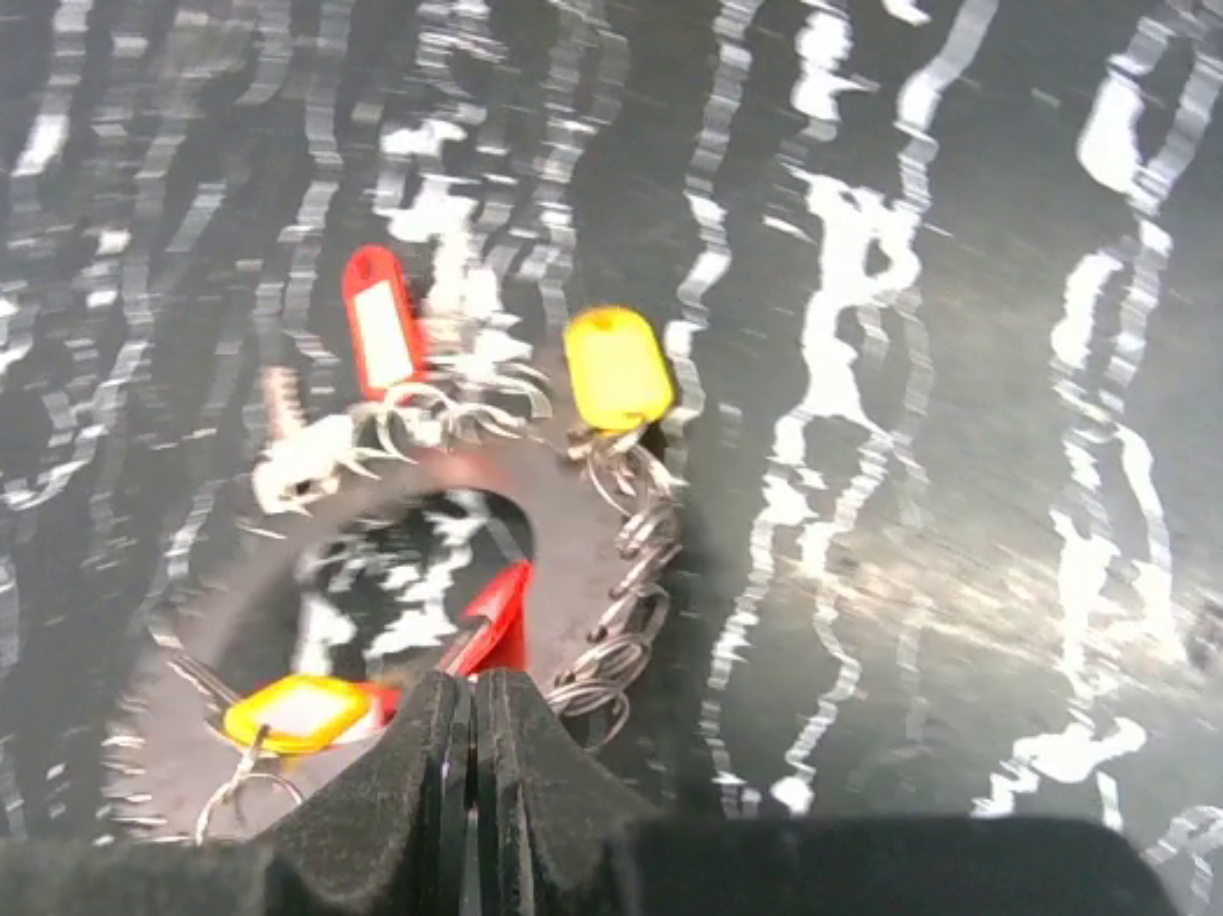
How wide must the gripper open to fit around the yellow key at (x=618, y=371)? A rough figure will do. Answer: 0.02 meters
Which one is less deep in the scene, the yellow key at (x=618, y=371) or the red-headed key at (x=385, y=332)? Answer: The yellow key
